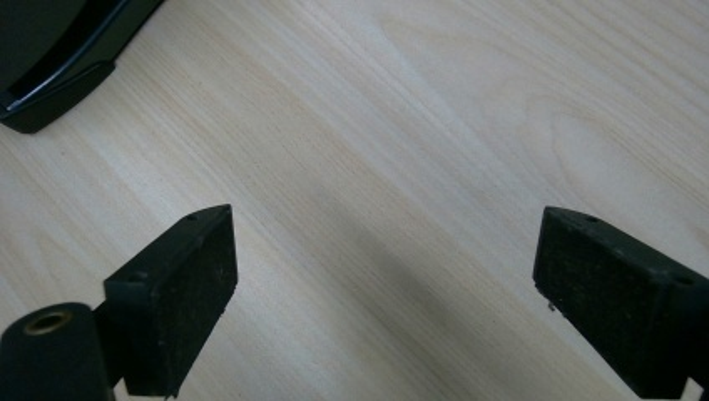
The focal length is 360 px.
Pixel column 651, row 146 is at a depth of 149 mm.
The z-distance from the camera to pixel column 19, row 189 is 164 mm.
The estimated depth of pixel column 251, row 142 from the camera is 160 mm.
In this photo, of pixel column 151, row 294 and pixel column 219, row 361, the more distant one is pixel column 219, row 361.
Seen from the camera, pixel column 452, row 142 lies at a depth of 154 mm.
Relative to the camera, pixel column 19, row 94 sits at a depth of 150 mm.
